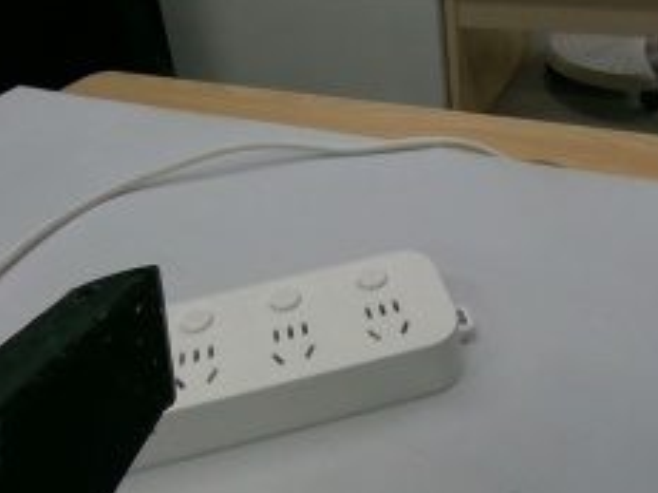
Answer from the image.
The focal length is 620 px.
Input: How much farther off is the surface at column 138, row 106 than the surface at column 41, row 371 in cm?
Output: 54.6 centimeters
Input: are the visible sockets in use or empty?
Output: the visible sockets are all empty, with nothing plugged in.
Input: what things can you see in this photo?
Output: a power strip, a cable, a table with a white covering, a black gripper finger
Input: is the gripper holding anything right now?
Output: no, nothing that can be seen
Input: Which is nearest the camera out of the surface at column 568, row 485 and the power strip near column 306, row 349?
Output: the surface at column 568, row 485
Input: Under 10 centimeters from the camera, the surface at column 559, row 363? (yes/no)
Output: no
